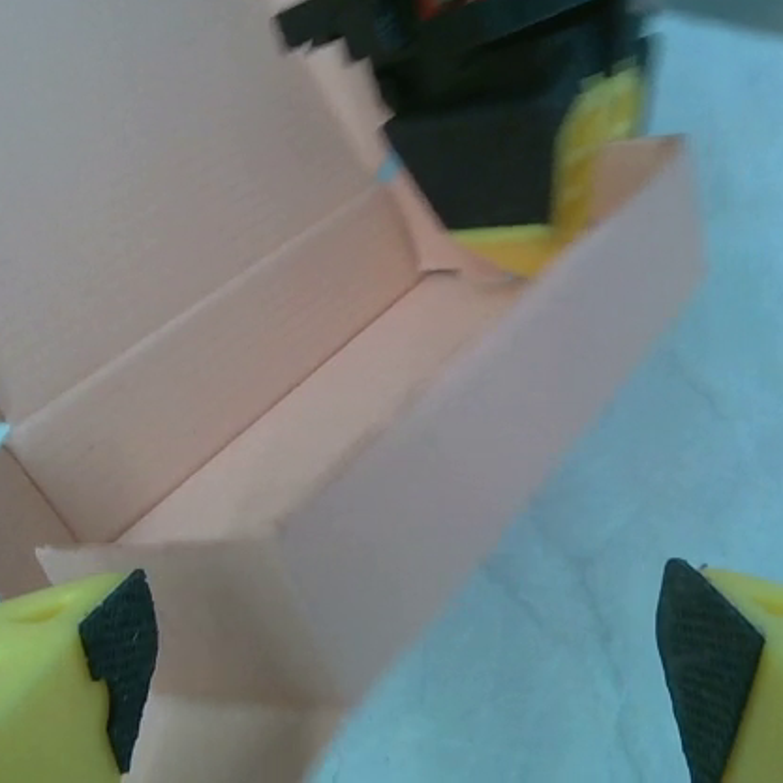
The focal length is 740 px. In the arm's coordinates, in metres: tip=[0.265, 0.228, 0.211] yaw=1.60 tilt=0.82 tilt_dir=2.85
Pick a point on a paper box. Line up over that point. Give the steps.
Paper box: pixel (104, 228)
Where the gripper would land: (363, 606)
Gap right in the image ≈ -0.051 m
Gap up in the image ≈ 0.092 m
Image right, in the arm's axes = (cos(yaw), sin(yaw)) = (cos(1.60), sin(1.60)) = (-0.029, 1.000)
Image up, in the arm's axes = (-sin(yaw), cos(yaw)) = (-1.000, -0.029)
Move = gap right × image right + gap up × image up = -0.051 × (-0.029, 1.000) + 0.092 × (-1.000, -0.029) = (-0.091, -0.054) m
Target = tip + move = (0.265, 0.228) + (-0.091, -0.054) = (0.174, 0.174) m
Length of the move = √((-0.091)² + (-0.054)²) = 0.106 m
Lined up already (within 0.02 m)? 0.106 ≥ 0.02, so no
